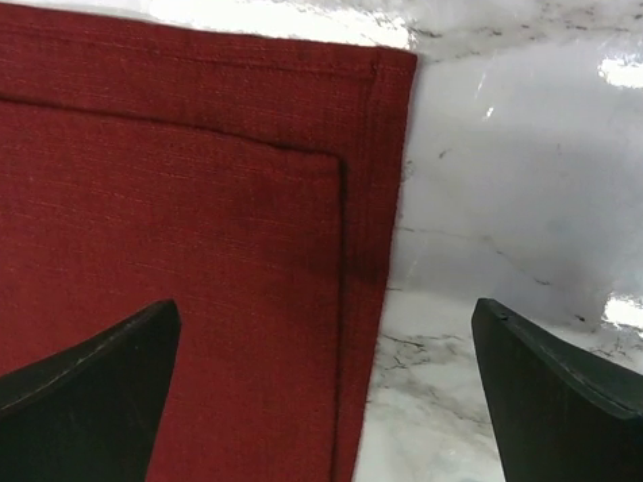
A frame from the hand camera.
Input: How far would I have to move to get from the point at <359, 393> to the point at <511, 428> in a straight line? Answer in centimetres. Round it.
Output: 8 centimetres.
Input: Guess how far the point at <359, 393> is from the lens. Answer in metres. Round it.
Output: 0.18 metres.
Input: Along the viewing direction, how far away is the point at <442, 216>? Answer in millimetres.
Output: 151 millimetres.
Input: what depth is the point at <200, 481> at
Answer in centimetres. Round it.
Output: 23 centimetres.
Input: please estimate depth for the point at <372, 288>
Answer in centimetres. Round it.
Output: 17 centimetres.
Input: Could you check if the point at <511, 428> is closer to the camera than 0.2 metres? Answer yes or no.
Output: Yes.
